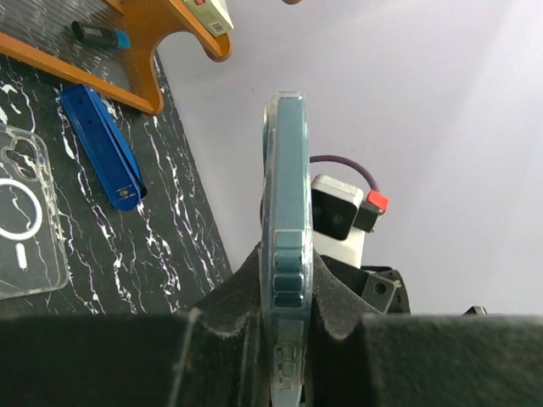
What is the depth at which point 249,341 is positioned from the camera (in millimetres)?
68

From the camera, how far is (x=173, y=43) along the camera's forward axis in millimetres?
781

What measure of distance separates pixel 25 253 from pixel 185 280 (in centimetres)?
27.2

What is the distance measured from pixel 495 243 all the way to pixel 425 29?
442 mm

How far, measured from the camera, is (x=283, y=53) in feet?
2.43

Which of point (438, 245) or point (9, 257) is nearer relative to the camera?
point (9, 257)

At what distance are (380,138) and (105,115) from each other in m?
0.50

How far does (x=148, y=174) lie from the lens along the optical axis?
0.57 m

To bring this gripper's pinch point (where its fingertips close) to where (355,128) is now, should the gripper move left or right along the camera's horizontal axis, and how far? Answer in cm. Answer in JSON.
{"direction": "right", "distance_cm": 16.4}

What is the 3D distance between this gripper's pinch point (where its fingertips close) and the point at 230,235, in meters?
0.65

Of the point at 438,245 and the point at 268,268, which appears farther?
the point at 438,245

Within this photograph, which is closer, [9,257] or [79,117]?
[9,257]

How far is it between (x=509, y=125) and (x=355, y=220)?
57.5 cm

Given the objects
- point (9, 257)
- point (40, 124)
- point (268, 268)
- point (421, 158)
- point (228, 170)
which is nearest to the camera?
point (268, 268)

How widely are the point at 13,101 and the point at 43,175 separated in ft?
0.25

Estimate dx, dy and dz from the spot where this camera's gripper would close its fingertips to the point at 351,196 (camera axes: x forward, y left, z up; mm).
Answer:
(129, -56, 25)

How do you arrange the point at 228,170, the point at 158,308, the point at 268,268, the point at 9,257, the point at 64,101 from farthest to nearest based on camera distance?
1. the point at 228,170
2. the point at 158,308
3. the point at 64,101
4. the point at 9,257
5. the point at 268,268

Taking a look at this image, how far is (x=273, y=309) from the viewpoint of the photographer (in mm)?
87

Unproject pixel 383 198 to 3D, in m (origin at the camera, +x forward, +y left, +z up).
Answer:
(0.285, -0.088, 0.004)

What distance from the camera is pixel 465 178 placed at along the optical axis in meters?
0.70

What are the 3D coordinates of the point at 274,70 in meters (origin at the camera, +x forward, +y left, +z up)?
(0.748, -0.007, 0.270)

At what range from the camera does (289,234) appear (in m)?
0.09

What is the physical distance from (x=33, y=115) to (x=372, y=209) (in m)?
0.35

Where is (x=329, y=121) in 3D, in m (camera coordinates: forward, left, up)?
(0.738, -0.119, 0.165)

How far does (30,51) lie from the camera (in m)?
0.38

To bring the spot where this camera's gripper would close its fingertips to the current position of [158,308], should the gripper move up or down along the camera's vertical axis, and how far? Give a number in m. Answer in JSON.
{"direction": "down", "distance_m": 0.117}

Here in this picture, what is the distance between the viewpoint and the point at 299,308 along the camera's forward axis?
0.285ft
